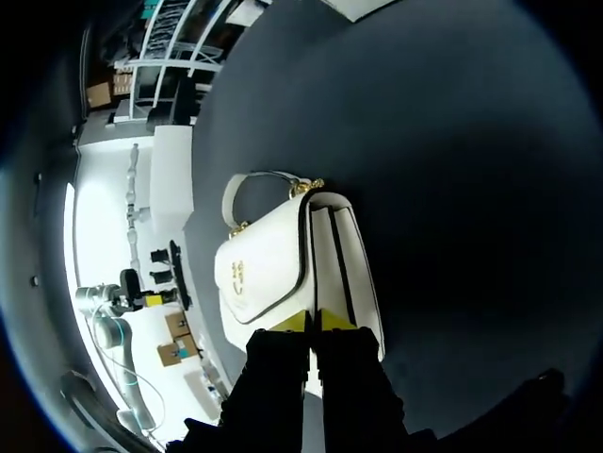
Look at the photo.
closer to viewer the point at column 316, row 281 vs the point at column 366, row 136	the point at column 316, row 281
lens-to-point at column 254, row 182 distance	248 mm
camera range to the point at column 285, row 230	127 mm
